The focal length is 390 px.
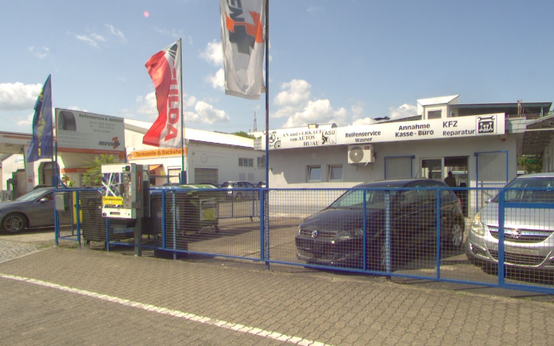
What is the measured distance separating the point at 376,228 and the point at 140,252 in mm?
5083

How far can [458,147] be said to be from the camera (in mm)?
13385

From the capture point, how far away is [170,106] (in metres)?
12.8

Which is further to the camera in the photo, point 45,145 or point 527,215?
point 45,145

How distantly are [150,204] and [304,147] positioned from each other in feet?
28.9

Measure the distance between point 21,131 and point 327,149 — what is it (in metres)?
23.0

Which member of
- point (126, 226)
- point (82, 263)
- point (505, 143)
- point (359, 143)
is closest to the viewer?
point (82, 263)

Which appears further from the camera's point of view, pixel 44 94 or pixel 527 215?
pixel 44 94

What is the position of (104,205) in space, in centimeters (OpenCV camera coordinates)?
(-347, 64, 797)

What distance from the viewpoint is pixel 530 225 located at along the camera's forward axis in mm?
5170

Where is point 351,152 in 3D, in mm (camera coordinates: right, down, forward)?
(2816, -727, 14872)

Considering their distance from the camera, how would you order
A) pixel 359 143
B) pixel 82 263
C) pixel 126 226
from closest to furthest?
1. pixel 82 263
2. pixel 126 226
3. pixel 359 143

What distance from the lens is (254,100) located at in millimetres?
6070

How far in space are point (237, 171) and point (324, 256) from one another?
29.3 m

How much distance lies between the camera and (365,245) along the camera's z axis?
5354 mm

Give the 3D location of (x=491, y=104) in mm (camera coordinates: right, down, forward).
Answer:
(37921, -11510, 69713)

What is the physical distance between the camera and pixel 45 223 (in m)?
12.9

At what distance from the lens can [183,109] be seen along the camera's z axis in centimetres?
1326

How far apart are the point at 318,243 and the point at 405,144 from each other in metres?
9.22

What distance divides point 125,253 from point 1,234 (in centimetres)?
599

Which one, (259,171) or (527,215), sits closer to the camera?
(527,215)

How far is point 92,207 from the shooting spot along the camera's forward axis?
8.75m

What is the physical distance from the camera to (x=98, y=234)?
28.7 feet
